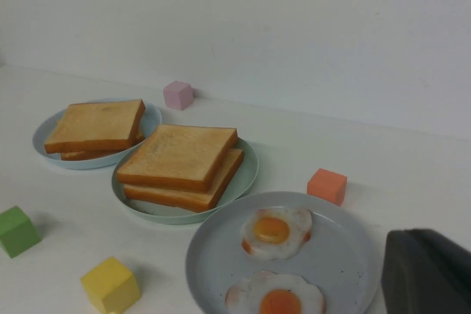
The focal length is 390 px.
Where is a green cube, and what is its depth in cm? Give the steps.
Location: (12, 231)
Edge pixels: (2, 212), (26, 250)
Apparent size = √((26 − 2)² + (250 − 212)²) = 45 px
True size ≈ 4.8 cm
Distance from the camera = focal length × true size ÷ apparent size = 390 × 4.8 ÷ 45 = 41.6 cm
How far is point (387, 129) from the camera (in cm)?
60.5
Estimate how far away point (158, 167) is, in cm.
47.5
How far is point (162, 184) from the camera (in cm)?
46.6
